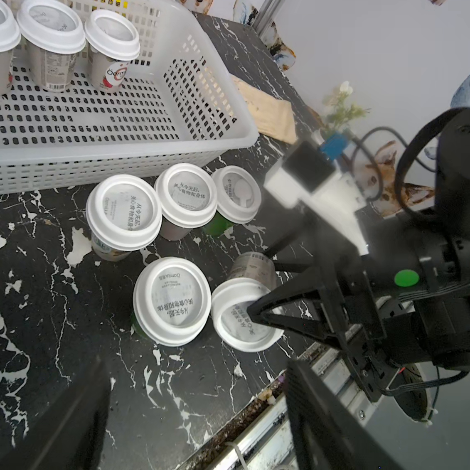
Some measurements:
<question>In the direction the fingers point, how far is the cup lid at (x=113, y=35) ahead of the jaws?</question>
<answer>roughly 370 mm</answer>
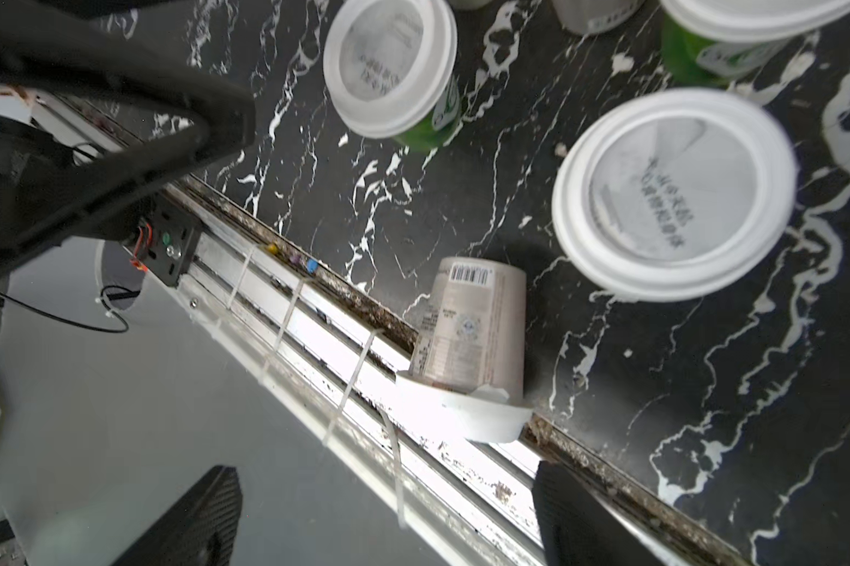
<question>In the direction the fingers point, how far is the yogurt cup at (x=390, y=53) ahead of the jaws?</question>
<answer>roughly 157 mm</answer>
